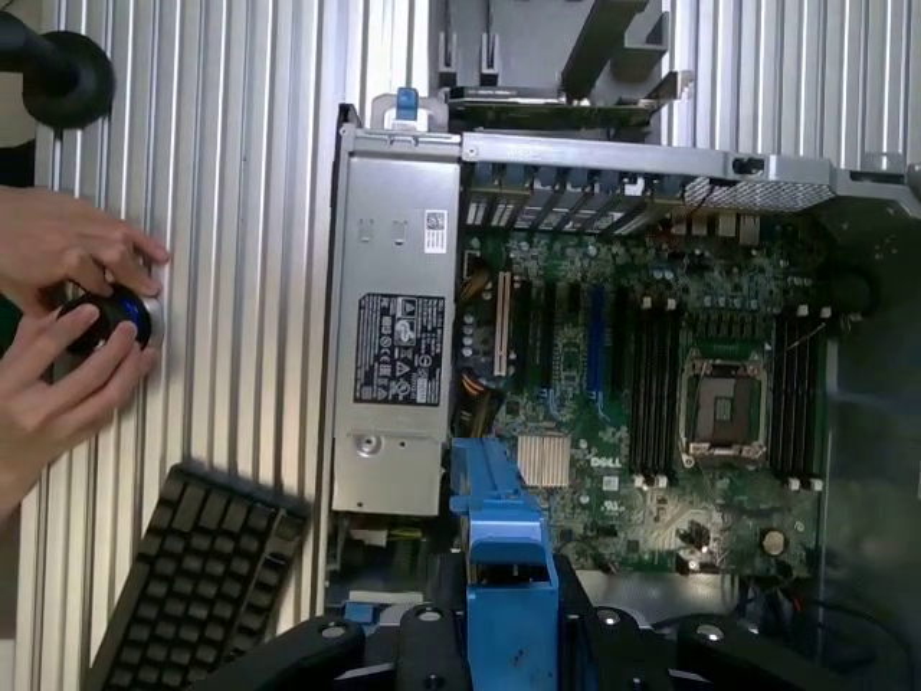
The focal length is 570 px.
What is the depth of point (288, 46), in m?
0.494
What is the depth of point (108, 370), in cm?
43.8
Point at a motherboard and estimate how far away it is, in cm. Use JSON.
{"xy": [648, 376], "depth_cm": 48.4}
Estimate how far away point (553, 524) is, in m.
0.480
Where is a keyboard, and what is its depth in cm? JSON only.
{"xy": [203, 575], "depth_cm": 45.5}
